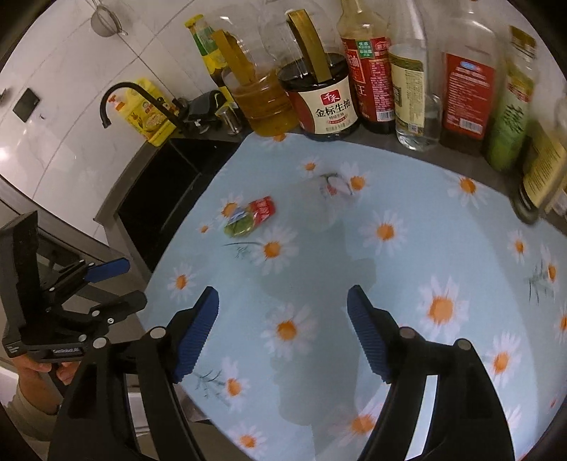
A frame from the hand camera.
Q1. For my depth test, please say which of the wrapper at 250,216 and the surface at 241,175 is the farther object.
A1. surface at 241,175

Q2. For my depth test, please say which of the surface at 324,213 and the surface at 406,346 is the farther object.
A2. surface at 324,213

Q3. For my depth test, please say which of the surface at 411,325 and the surface at 178,369 is the farther object.
A3. surface at 411,325

Q4. For my depth test, please say which of the surface at 242,207 and the surface at 302,265 is the farther object.
A4. surface at 242,207

Q5. If I drew a straight line from the surface at 302,265 to the wrapper at 250,216, how long would it be in cm? Number only.
A5. 9.1

Q6. Give the 3D distance separating the surface at 406,346 and the surface at 242,207. Measure in cm. Number only.
A6. 27.1

